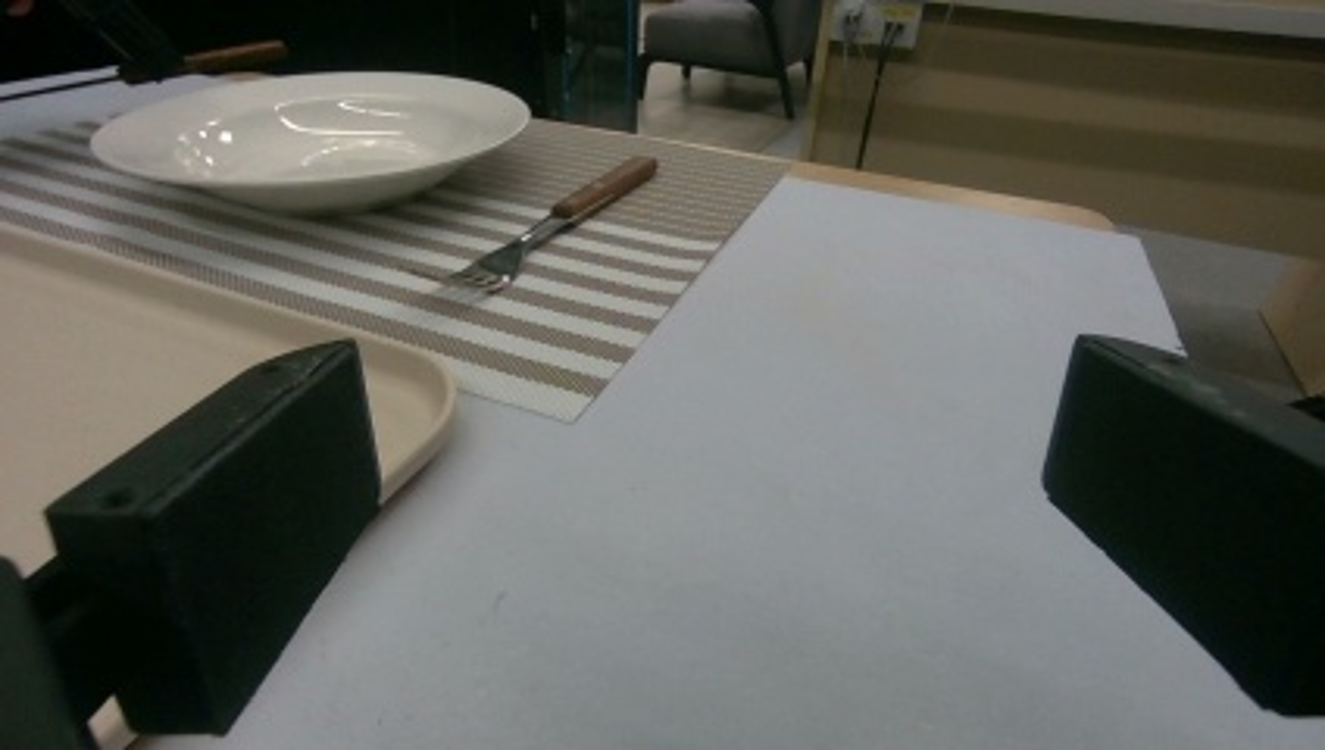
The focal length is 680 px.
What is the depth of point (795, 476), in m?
0.20
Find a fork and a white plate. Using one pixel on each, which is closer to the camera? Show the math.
Fork: at (489, 273), depth ≈ 29.8 cm
White plate: at (329, 142), depth ≈ 41.8 cm
Comparison: 29.8 < 41.8
Closer: fork
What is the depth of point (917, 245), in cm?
34.6
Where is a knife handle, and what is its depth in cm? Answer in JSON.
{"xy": [632, 173], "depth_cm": 39.1}
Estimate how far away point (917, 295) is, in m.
0.30
